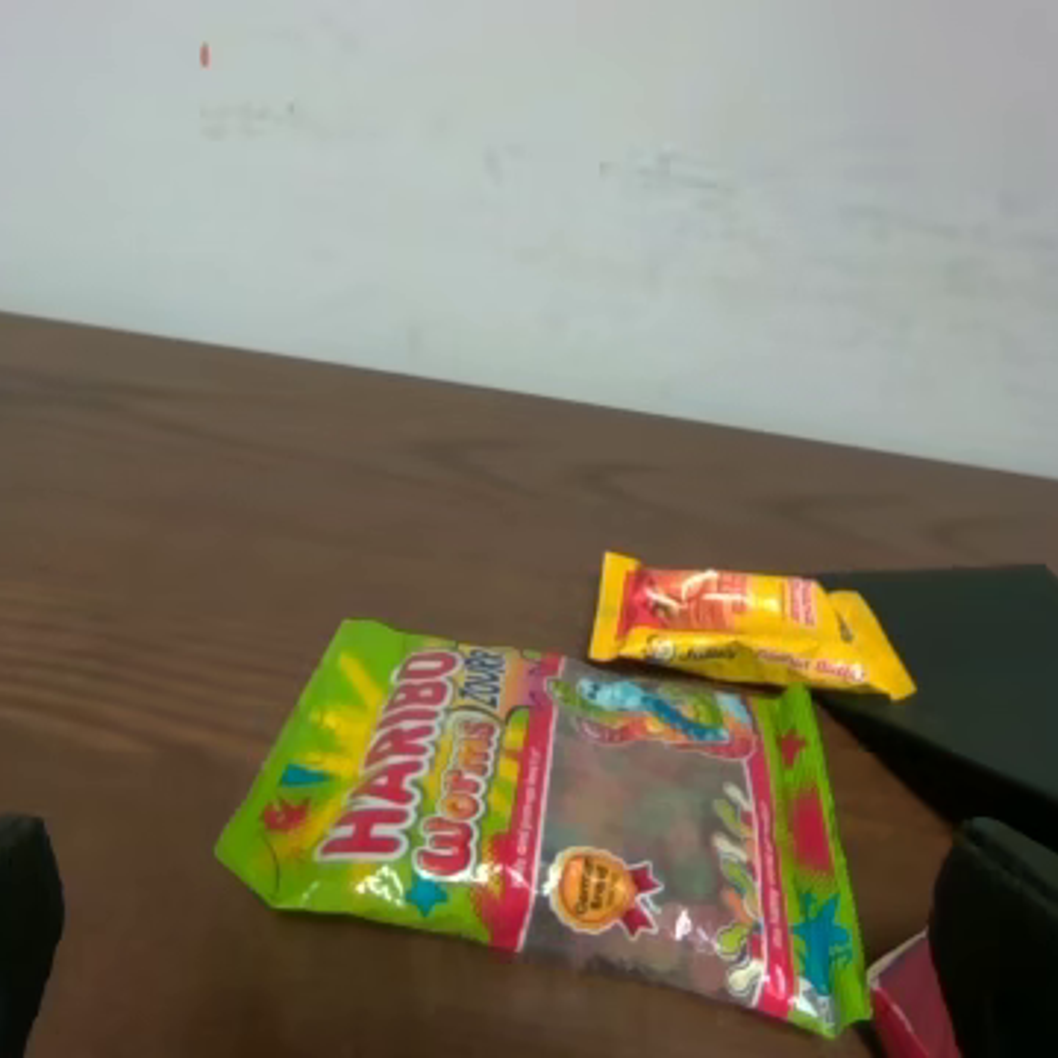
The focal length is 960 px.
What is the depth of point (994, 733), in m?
0.352
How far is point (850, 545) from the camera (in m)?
0.506
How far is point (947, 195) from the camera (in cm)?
53.6
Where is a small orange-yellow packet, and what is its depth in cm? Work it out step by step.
Location: (727, 627)
Opposite edges: (599, 607), (887, 644)
Span in pixels = √((887 - 599)² + (644 - 607)²) = 290 px
Physical span ≈ 11.9 cm
Depth = focal length × physical span / span in pixels = 960 × 11.9 / 290 = 39.4 cm
